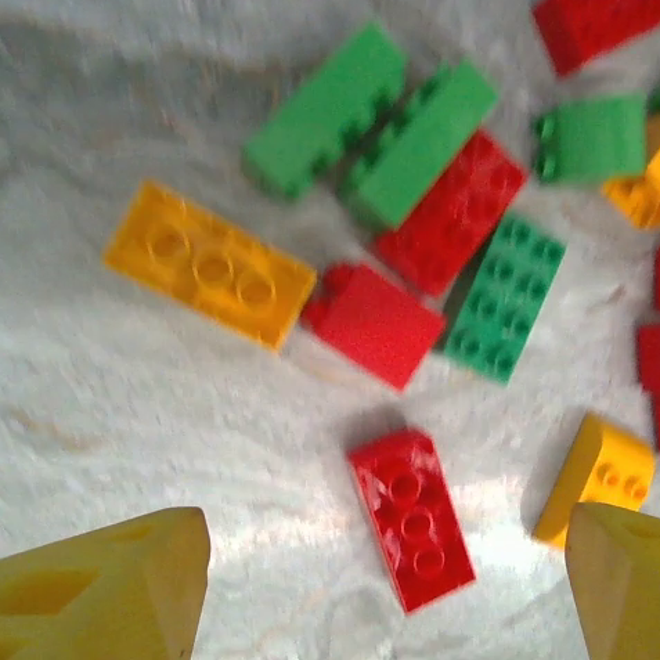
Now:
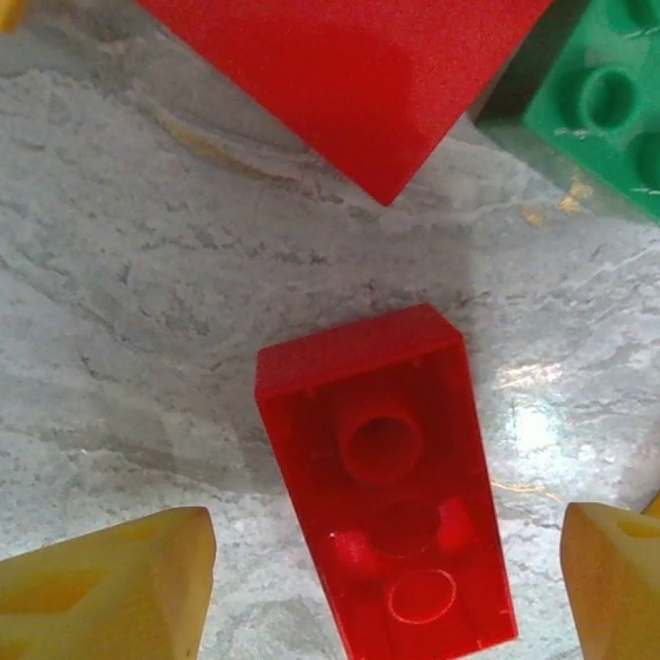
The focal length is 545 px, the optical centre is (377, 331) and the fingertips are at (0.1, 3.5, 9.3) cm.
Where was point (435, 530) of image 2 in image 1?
[431, 524]
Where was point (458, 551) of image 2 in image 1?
[443, 534]
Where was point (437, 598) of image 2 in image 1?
[436, 562]
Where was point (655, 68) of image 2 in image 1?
[486, 329]
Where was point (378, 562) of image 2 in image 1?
[408, 544]
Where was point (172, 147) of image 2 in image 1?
[306, 374]
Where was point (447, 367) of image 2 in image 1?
[427, 451]
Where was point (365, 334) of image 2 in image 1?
[392, 441]
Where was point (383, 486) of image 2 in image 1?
[407, 504]
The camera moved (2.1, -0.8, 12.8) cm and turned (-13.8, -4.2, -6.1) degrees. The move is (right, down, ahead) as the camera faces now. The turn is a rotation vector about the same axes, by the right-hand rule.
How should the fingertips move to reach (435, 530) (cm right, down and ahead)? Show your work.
Match in image 1: (431, 524)
Lens distortion: small
Corrected for the turn = (431, 524) rotated by (13.8, 4.2, 6.1) degrees = (455, 393)
Parallax in y = 393 − 530 = -137 px
Pixels from centre = 393 − 331 = 62 px
Depth = (focal length × move down − pixels from centre × move ahead) / parallax = (545 × (-0.8) − 62 × 12.8) / (-137) = (-436 − 793.6) / (-137) = -1229.6 / (-137) = 9.0 cm
Right of the camera = (x − centre x) × depth / focal length = (435 − 377) × 9.0 / 545 = 1.0 cm
Down from the camera = (y − centre y) × depth / focal length = (530 − 331) × 9.0 / 545 = 3.3 cm
Offset = (right, down, depth) − fingertips = (1.0, 3.3, 9.0) − (0.1, 3.5, 9.3) = (0.9, -0.2, -0.3) cm
Between the fingers? yes
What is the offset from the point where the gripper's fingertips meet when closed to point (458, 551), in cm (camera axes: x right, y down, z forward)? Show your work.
Match in image 1: (443, 534)
Lens distortion: small
Corrected for the turn = (443, 534) rotated by (13.8, 4.2, 6.1) degrees = (465, 403)
Parallax in y = 403 − 551 = -148 px
Pixels from centre = 403 − 331 = 72 px
Depth = (focal length × move down − pixels from centre × move ahead) / parallax = (545 × (-0.8) − 72 × 12.8) / (-148) = (-436 − 921.6) / (-148) = -1357.6 / (-148) = 9.2 cm
Right of the camera = (x − centre x) × depth / focal length = (458 − 377) × 9.2 / 545 = 1.4 cm
Down from the camera = (y − centre y) × depth / focal length = (551 − 331) × 9.2 / 545 = 3.7 cm
Offset = (right, down, depth) − fingertips = (1.4, 3.7, 9.2) − (0.1, 3.5, 9.3) = (1.3, 0.2, -0.1) cm
Between the fingers? yes
